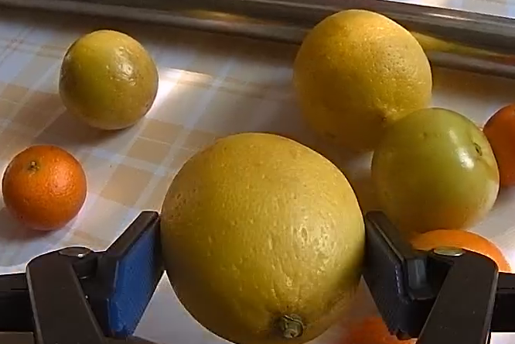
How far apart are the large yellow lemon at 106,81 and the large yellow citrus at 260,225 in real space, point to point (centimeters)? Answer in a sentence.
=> The segment joining the large yellow lemon at 106,81 and the large yellow citrus at 260,225 has a length of 16.4 cm.
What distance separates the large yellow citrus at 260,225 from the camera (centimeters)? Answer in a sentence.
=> Measured from the camera, the large yellow citrus at 260,225 is 10.8 cm away.
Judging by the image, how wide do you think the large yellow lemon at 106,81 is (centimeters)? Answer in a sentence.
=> Edge to edge, the large yellow lemon at 106,81 spans 4.7 cm.
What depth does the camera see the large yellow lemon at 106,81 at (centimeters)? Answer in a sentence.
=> From where the picture was taken, the large yellow lemon at 106,81 is about 25.4 cm away.
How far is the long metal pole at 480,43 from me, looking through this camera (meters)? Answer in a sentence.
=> The distance from the camera to the long metal pole at 480,43 is 0.248 m.
